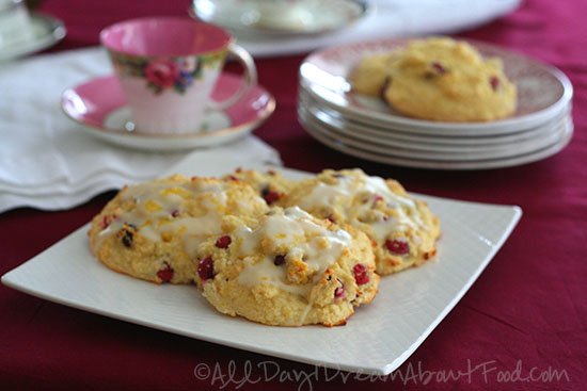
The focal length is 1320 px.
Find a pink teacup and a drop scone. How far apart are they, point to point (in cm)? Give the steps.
Pink teacup: pixel (172, 70), depth ≈ 79.8 cm
Drop scone: pixel (288, 271), depth ≈ 60.9 cm
Difference across the image ≈ 13.1 cm
Depth difference = 79.8 - 60.9 = 18.9 cm
Distance = sqrt(difference across the image^2 + depth difference^2) = sqrt(13.1^2 + 18.9^2) = 23.0 cm
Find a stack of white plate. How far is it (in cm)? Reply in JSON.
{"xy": [426, 135], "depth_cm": 76.4}
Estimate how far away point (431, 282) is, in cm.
64.1
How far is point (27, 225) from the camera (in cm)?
71.3
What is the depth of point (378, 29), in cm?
98.5
